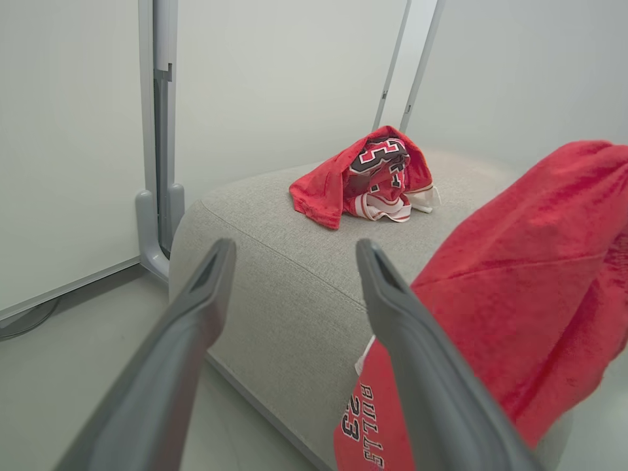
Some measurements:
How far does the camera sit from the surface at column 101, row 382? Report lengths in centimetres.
Approx. 54.5 cm.

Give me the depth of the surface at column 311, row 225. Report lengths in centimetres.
Approx. 42.5 cm.

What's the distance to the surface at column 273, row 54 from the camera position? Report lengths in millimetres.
Approx. 804 mm.

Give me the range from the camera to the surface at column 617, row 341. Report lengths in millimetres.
Approx. 157 mm.

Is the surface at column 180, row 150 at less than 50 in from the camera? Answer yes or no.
Yes.

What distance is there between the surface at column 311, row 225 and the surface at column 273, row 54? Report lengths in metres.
Approx. 0.600 m.

